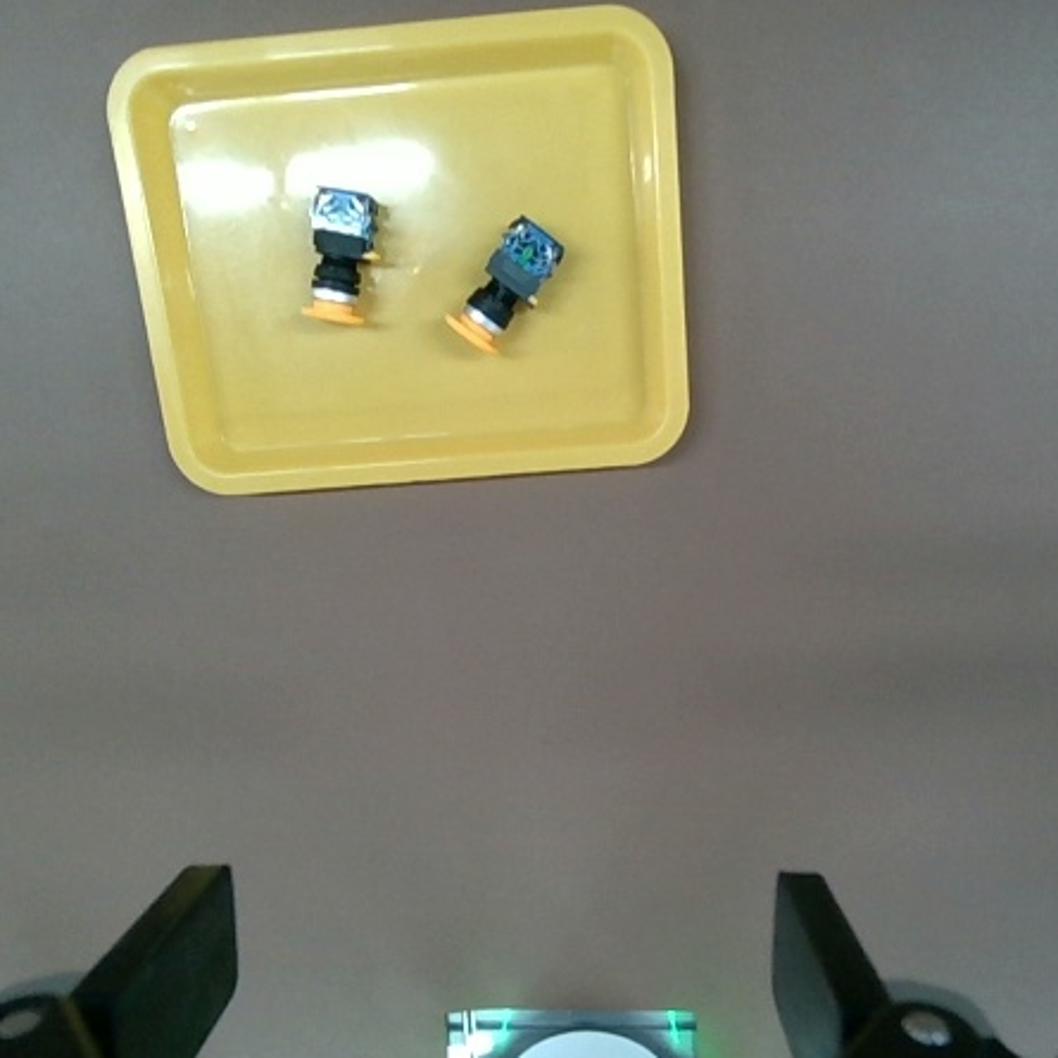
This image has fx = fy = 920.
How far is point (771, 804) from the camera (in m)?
0.68
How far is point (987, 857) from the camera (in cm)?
68.2
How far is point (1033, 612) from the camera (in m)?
0.63
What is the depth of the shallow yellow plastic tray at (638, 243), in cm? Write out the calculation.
Real span ≈ 33.2 cm
Edge pixels: (140, 276), (680, 231)
Apparent span = √((680 − 140)² + (276 − 231)²) = 542 px
Distance = focal length × real span ÷ apparent span = 920 × 33.2 ÷ 542 = 56.4 cm
